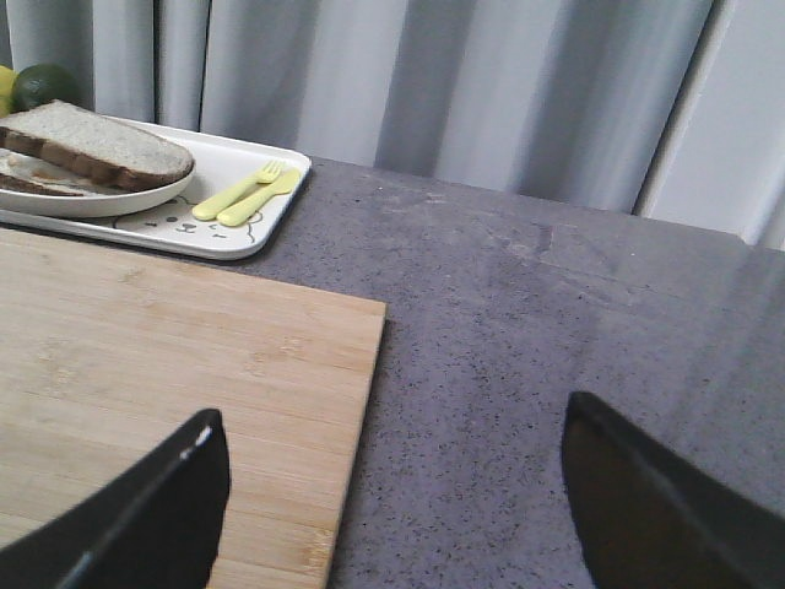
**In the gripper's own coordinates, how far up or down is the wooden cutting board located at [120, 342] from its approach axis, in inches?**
3.5 inches down

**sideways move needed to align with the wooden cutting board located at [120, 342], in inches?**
6.4 inches left

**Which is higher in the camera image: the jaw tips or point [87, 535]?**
The jaw tips

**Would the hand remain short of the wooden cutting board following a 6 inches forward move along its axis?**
Yep

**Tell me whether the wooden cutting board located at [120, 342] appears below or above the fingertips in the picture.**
Above

